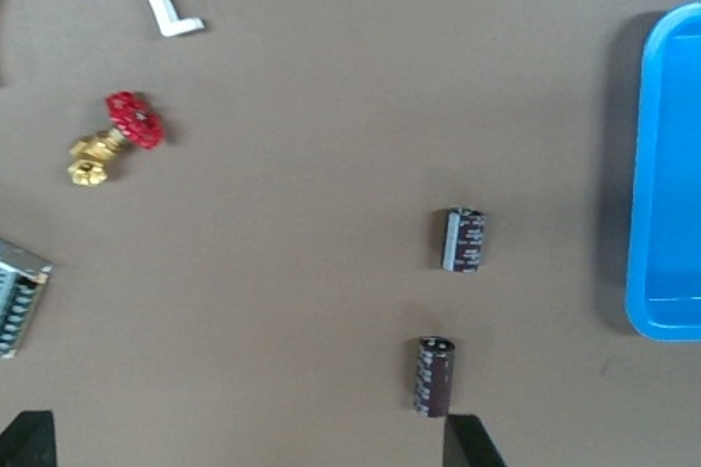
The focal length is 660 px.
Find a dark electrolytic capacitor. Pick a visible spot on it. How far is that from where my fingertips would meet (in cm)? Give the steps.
Where the fingertips would meet: at (249, 449), depth ~ 16.4 cm
Dark electrolytic capacitor: at (433, 350), depth ~ 54.1 cm
Forward = object depth - fingertip depth = 54.1 - 16.4 = 37.7 cm
Right of the fingertips ~ 12.8 cm
Down from the fingertips ~ 6.1 cm
Total distance = sqrt(forward**2 + right**2 + down**2) = sqrt(37.7**2 + 12.8**2 + 6.1**2) = 40.3 cm
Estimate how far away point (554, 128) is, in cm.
52.4
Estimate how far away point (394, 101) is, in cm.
52.2
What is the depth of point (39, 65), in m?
0.521
